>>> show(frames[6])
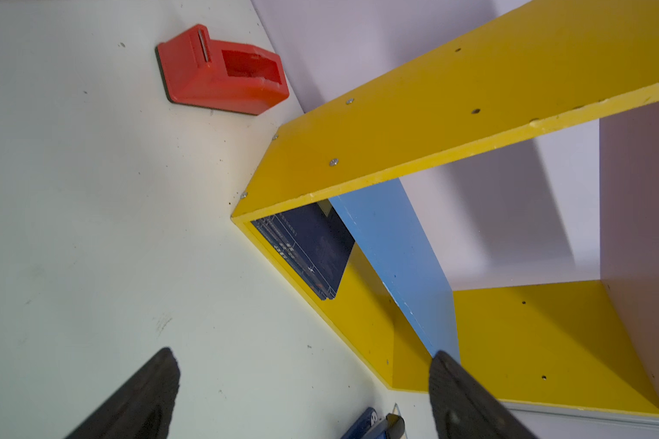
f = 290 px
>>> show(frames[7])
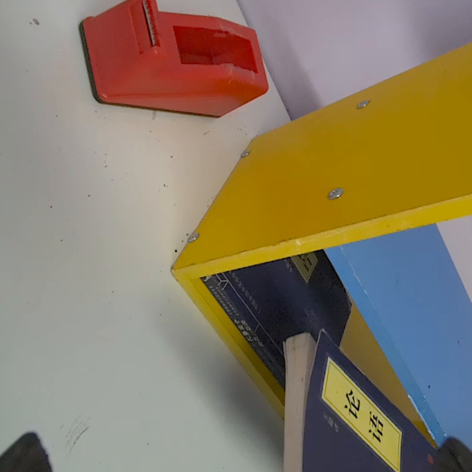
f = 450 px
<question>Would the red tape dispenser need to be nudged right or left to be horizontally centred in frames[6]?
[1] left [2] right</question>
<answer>2</answer>
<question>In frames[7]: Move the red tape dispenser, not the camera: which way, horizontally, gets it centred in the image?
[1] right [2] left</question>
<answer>1</answer>
